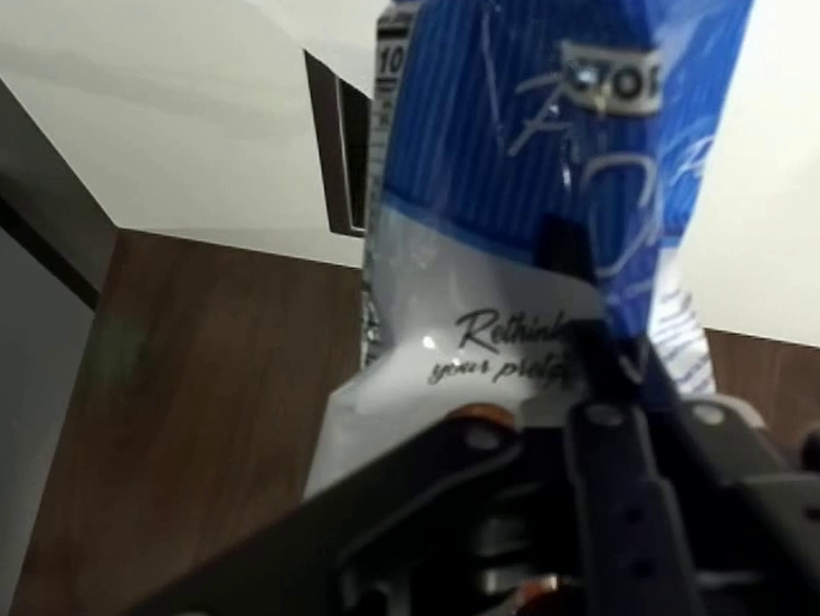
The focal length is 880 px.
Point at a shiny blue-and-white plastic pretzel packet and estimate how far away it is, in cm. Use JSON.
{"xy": [562, 24], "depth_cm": 13.0}
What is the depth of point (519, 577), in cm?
12.5
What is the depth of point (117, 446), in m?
0.789
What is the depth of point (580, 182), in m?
0.137
